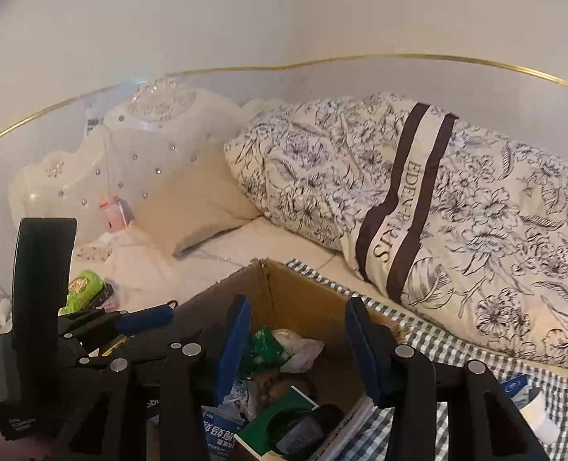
Tell me how far it is between the spot at pixel [367, 134] and the green packet at [264, 345]. Measure in m. Just the number. 0.607
distance the spot at pixel [261, 211] and the spot at pixel [181, 361]
Measure in m. Just the number. 0.714
How distant is the spot at pixel [470, 88] from the spot at pixel [217, 446]? Measure in m. Just the number. 1.268
Please tell me the depth of the spot at pixel [196, 305] as seen from the camera. Measure in m. Just the number. 0.294
Verify: the green packet at [264, 345] has smaller depth from the camera than the spot at pixel [367, 134]. Reply YES or NO. YES
What depth would a depth sensor at the camera report for the spot at pixel [470, 88]? Measure in m. Just the number. 0.707
What is the direct line distance between the spot at pixel [235, 50] and the spot at pixel [196, 305]? Measure in m. Just the number. 1.393
